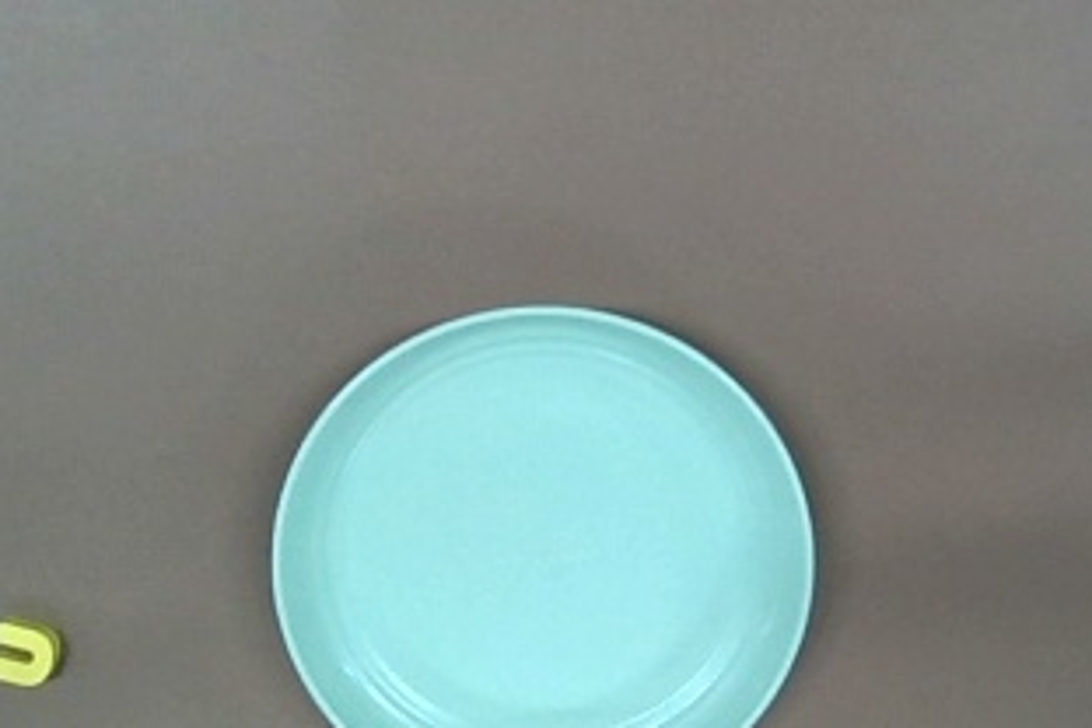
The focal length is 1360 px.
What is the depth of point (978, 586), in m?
0.533
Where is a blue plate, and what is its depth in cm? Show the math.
Position in the image: (544, 523)
Opposite edges: (274, 563), (813, 563)
Apparent span = 813 - 274 = 539 px
True span ~ 19.9 cm
Depth = focal length * true span / apparent span = 1360 * 19.9 / 539 = 50.2 cm
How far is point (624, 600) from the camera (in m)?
0.525
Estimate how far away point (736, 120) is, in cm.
49.3
